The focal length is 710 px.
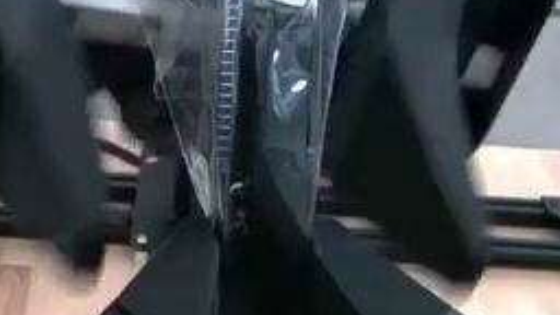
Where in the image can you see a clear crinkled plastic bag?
(246, 14)

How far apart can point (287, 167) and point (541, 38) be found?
3.191m

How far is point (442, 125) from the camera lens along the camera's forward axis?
5.25 inches

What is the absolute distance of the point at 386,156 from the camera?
0.140 metres

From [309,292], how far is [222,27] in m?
0.038

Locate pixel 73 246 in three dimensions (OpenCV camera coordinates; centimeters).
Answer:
(-2.7, 1.2, 9.1)

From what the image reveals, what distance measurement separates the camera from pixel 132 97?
0.592 ft

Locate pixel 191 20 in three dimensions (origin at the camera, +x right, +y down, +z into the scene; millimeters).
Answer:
(-13, -20, 101)

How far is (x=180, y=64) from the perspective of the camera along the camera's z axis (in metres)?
0.103

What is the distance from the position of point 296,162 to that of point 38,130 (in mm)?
38

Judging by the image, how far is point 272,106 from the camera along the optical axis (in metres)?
0.099

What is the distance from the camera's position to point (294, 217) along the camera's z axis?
10.0 cm

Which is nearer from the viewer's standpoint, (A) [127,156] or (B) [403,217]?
(B) [403,217]

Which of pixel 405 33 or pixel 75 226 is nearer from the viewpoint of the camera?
pixel 75 226

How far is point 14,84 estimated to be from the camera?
0.352 ft

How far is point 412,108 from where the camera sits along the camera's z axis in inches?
5.31

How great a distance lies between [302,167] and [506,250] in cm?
60.9
